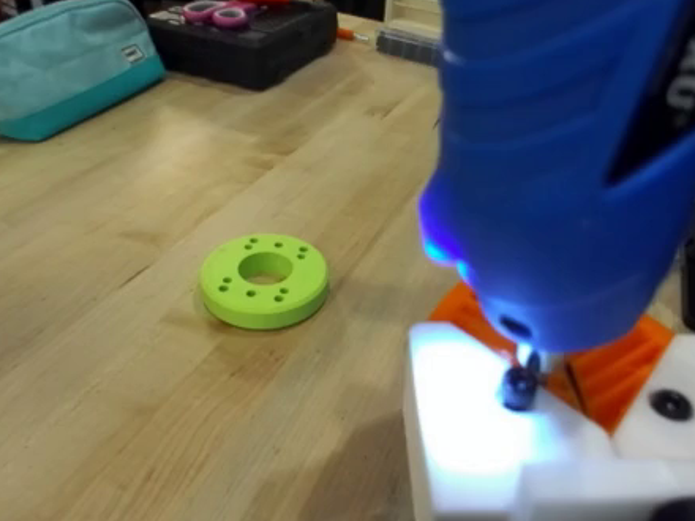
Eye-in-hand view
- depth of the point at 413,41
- 85.2cm.
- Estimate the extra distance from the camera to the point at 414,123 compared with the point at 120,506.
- 39.2cm.
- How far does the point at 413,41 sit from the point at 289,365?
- 63.7cm.
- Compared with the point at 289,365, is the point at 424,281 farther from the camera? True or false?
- True.
